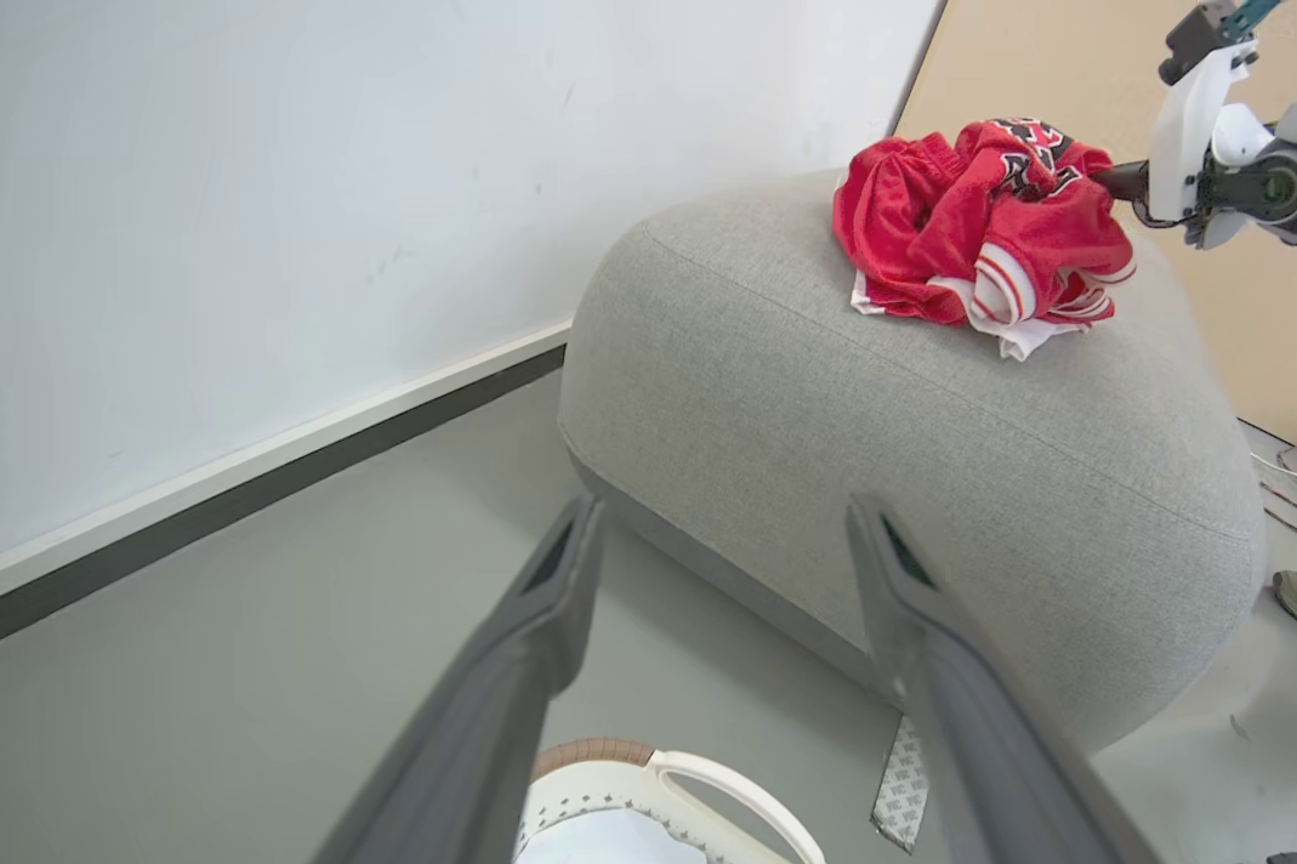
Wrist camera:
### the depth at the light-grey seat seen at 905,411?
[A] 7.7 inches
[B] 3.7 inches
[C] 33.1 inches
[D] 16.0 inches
[D] 16.0 inches

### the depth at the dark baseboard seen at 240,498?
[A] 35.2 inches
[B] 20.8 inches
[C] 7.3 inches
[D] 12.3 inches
[B] 20.8 inches

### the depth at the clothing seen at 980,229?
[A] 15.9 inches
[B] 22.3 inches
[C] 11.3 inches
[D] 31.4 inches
[A] 15.9 inches

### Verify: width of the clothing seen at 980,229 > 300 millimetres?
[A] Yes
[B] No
[B] No

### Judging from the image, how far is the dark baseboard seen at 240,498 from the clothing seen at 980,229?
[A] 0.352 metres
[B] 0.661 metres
[B] 0.661 metres

